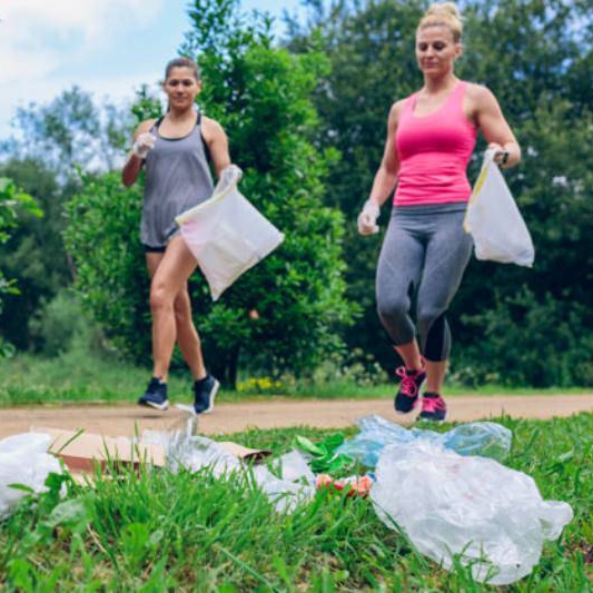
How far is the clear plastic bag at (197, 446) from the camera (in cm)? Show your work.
Edge pixels: (143, 433), (242, 467)
Real size ≈ 38.4 cm
Apparent size = √((242 - 143)² + (467 - 433)²) = 105 px
Focal length ≈ 930 px
Depth = focal length · real size / apparent size = 930 · 38.4 / 105 = 340.1 cm
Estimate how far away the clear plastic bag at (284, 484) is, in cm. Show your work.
Edge pixels: (255, 485), (308, 460)
Real size ≈ 19.1 cm
Apparent size = √((308 - 255)² + (485 - 460)²) = 59 px
Depth = focal length · real size / apparent size = 930 · 19.1 / 59 = 301.1 cm
